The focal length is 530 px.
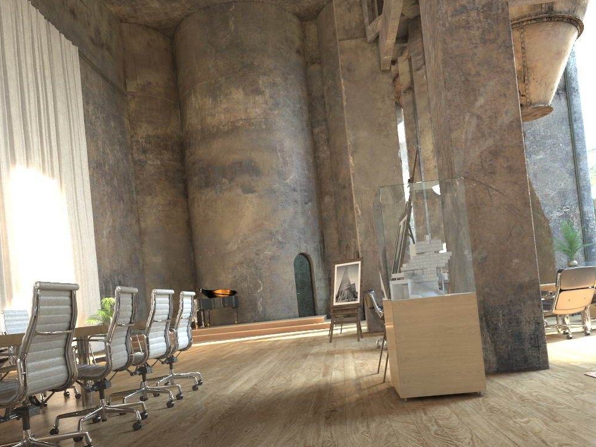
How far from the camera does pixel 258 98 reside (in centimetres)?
1928

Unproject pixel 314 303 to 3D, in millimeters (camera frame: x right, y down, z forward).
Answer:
(615, 2909, 19067)

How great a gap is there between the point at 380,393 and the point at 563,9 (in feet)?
24.8

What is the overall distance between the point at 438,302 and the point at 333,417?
3.57 feet

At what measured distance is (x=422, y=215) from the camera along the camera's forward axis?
56.9m

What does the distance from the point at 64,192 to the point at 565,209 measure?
1164 centimetres

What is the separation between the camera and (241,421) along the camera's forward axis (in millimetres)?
3535

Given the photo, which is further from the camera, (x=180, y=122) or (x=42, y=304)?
(x=180, y=122)

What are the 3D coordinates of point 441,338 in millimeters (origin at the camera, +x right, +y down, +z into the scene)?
(1008, 805, 3669)

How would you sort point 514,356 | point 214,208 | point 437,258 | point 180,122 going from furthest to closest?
point 437,258, point 180,122, point 214,208, point 514,356

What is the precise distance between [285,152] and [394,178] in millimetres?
8061

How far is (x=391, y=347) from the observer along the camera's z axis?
4.05 metres

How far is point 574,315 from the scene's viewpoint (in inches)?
416

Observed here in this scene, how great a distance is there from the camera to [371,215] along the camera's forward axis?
11.7 m

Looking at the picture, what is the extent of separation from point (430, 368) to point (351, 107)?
919 cm

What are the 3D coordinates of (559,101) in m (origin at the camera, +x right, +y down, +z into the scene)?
(5.32, -2.45, 11.26)

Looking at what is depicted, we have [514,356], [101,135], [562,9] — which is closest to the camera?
[514,356]

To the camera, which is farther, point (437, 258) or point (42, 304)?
point (437, 258)

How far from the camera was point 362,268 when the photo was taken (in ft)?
32.5

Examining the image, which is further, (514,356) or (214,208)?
(214,208)

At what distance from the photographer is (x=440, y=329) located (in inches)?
145

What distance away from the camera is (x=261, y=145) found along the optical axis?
19.0 meters

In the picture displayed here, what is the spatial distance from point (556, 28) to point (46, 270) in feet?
37.0
